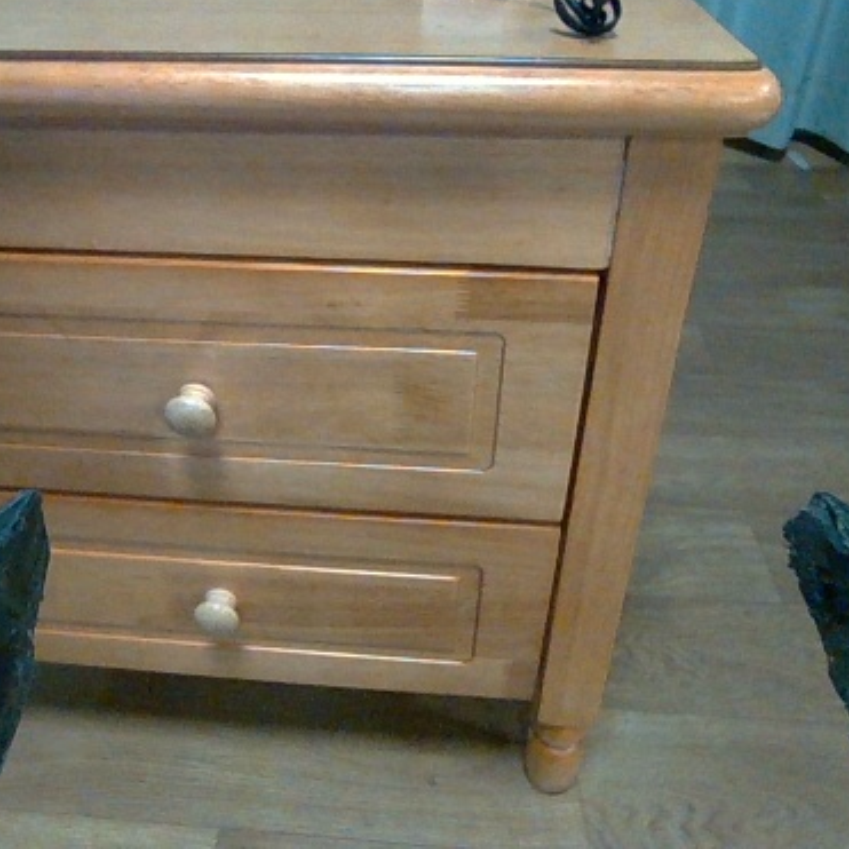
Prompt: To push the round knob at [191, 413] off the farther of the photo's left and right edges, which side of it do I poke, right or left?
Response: Left.

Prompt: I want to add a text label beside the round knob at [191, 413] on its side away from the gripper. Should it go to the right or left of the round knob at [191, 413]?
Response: Left.

